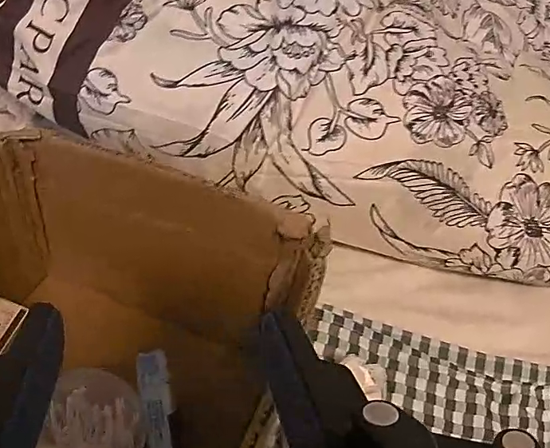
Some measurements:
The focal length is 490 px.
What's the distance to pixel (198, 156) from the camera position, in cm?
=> Around 43.0 centimetres.
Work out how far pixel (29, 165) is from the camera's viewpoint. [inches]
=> That's 12.1 inches.
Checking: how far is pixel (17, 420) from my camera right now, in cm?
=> I'd estimate 7.0 centimetres.
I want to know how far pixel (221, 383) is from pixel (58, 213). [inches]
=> Roughly 6.9 inches in a straight line.
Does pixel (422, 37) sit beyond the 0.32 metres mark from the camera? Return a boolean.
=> true
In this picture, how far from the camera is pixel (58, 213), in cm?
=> Its depth is about 33.6 centimetres.
